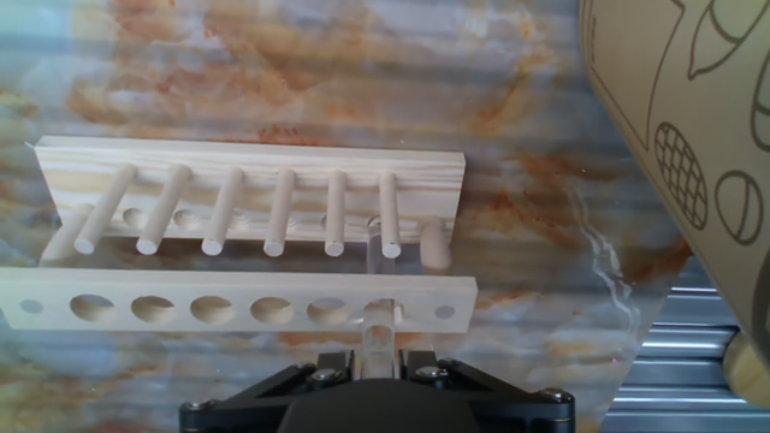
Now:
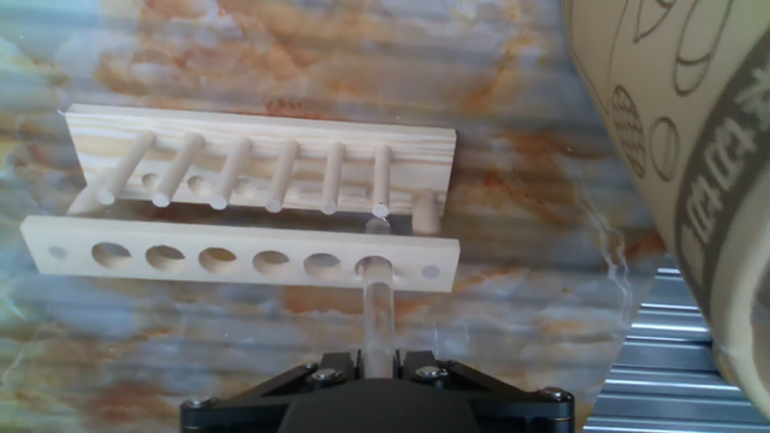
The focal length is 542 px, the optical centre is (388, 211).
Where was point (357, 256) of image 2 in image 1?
[366, 300]
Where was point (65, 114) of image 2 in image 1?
[34, 148]
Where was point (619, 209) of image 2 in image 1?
[632, 230]
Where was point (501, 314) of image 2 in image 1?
[508, 338]
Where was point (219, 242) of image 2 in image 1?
[214, 290]
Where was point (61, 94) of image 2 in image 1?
[29, 125]
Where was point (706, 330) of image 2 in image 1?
[717, 346]
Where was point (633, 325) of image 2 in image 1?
[643, 344]
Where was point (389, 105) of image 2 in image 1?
[392, 129]
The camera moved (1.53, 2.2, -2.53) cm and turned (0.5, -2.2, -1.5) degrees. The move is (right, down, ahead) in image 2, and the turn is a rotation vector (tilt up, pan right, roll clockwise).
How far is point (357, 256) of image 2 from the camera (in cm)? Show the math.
Match in image 1: (366, 300)
Lens distortion: small
Corrected for the turn = (366, 300) rotated by (-0.5, 2.2, 1.5) degrees = (384, 304)
Shift in y = 304 - 256 = 48 px
Pixels from centre = 304 - 211 = 93 px
Depth = (focal length * move down - pixels from centre * move ahead) / shift = (542 * 2.2 - 93 * (-2.53)) / 48 = (1192.4 - (-235.29)) / 48 = 1427.69 / 48 = 29.7 cm
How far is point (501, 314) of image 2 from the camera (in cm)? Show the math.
Match in image 1: (508, 338)
Lens distortion: small
Corrected for the turn = (508, 338) rotated by (-0.5, 2.2, 1.5) degrees = (527, 348)
Shift in y = 348 - 314 = 34 px
Pixels from centre = 348 - 211 = 137 px
Depth = (focal length * move down - pixels from centre * move ahead) / shift = (542 * 2.2 - 137 * (-2.53)) / 34 = (1192.4 - (-346.61)) / 34 = 1539.01 / 34 = 45.3 cm
